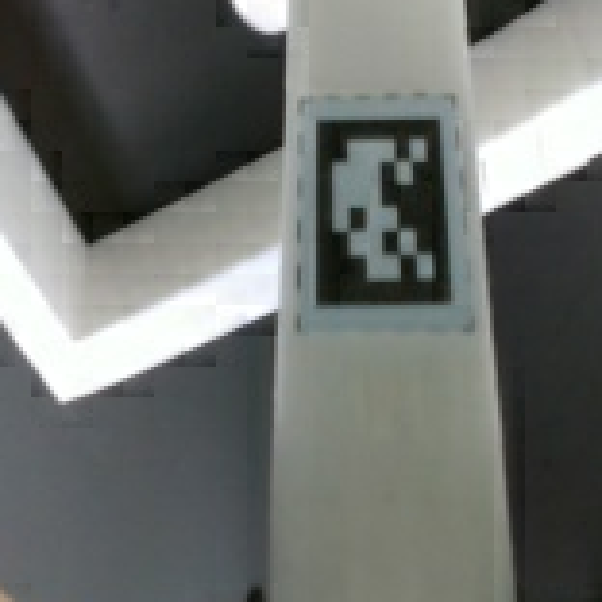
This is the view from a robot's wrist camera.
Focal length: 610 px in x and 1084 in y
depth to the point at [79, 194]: 259 mm
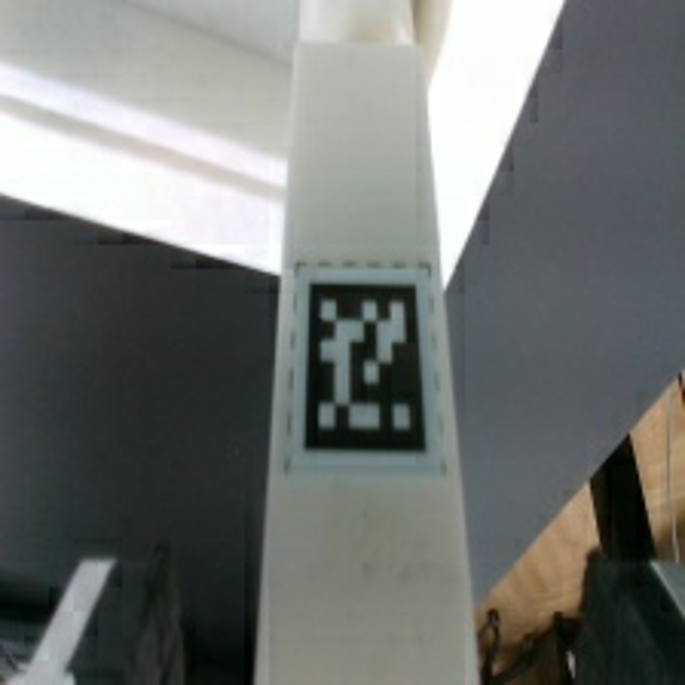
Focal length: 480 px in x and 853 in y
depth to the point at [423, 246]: 95 mm
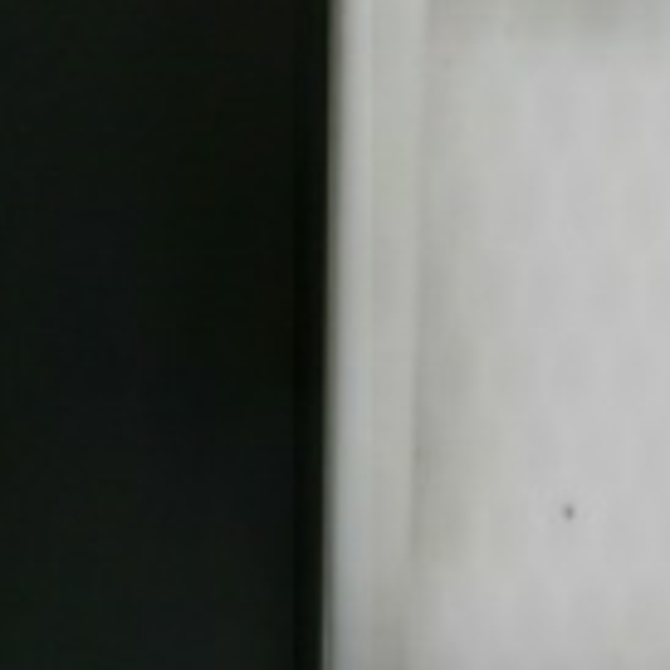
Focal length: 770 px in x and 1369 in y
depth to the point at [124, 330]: 96 mm
